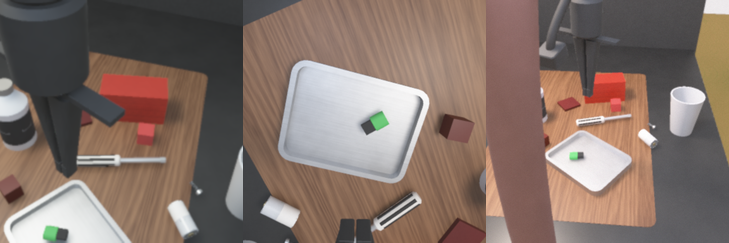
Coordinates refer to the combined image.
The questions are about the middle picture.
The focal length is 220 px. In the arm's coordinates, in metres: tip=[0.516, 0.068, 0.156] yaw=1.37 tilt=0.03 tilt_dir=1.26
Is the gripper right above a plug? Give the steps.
Plug: at (374, 123)
Going straight down, the gripper lands at: (353, 135)
Error right in the picture ≈ 0.028 m
Error up in the picture ≈ 0.022 m
Picture right, in the arm's axes = (cos(yaw), sin(yaw)) = (cos(1.37), sin(1.37)) = (0.199, 0.980)
Picture up, in the arm's axes = (-sin(yaw), cos(yaw)) = (-0.980, 0.199)
Move = error right · picture right + error up · picture up = 0.028 · (0.199, 0.980) + 0.022 · (-0.980, 0.199) = (-0.016, 0.032) m
New position = tip + move = (0.516, 0.068) + (-0.016, 0.032) = (0.500, 0.100) m
Distance to move = √((-0.016)² + 0.032²) = 0.036 m
Lined up (within 0.02 m)? 0.036 ≥ 0.02, so no
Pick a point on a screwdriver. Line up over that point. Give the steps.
Screwdriver: at (395, 211)
Going straight down, the gripper lands at: (353, 135)
Error right in the picture ≈ 0.065 m
Error up in the picture ≈ -0.112 m
Picture right, in the arm's axes = (cos(yaw), sin(yaw)) = (cos(1.37), sin(1.37)) = (0.199, 0.980)
Picture up, in the arm's axes = (-sin(yaw), cos(yaw)) = (-0.980, 0.199)
Move = error right · picture right + error up · picture up = 0.065 · (0.199, 0.980) + (-0.112) · (-0.980, 0.199) = (0.123, 0.041) m
New position = tip + move = (0.516, 0.068) + (0.123, 0.041) = (0.639, 0.109) m
Distance to move = √(0.123² + 0.041²) = 0.130 m
Already lined up (within 0.02 m)? 0.130 ≥ 0.02, so no
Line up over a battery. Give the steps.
Battery: at (280, 211)
Going straight down, the gripper lands at: (353, 135)
Error right in the picture ≈ -0.101 m
Error up in the picture ≈ -0.109 m
Picture right, in the arm's axes = (cos(yaw), sin(yaw)) = (cos(1.37), sin(1.37)) = (0.199, 0.980)
Picture up, in the arm's axes = (-sin(yaw), cos(yaw)) = (-0.980, 0.199)
Move = error right · picture right + error up · picture up = -0.101 · (0.199, 0.980) + (-0.109) · (-0.980, 0.199) = (0.087, -0.121) m
New position = tip + move = (0.516, 0.068) + (0.087, -0.121) = (0.603, -0.053) m
Distance to move = √(0.087² + (-0.121)²) = 0.149 m
Already lined up (within 0.02 m)? 0.149 ≥ 0.02, so no
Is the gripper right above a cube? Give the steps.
Cube: at (456, 128)
Going straight down, the gripper lands at: (353, 135)
Error right in the picture ≈ 0.131 m
Error up in the picture ≈ 0.018 m
Picture right, in the arm's axes = (cos(yaw), sin(yaw)) = (cos(1.37), sin(1.37)) = (0.199, 0.980)
Picture up, in the arm's axes = (-sin(yaw), cos(yaw)) = (-0.980, 0.199)
Move = error right · picture right + error up · picture up = 0.131 · (0.199, 0.980) + 0.018 · (-0.980, 0.199) = (0.008, 0.132) m
New position = tip + move = (0.516, 0.068) + (0.008, 0.132) = (0.524, 0.200) m
Distance to move = √(0.008² + 0.132²) = 0.132 m
Lined up (within 0.02 m)? 0.132 ≥ 0.02, so no
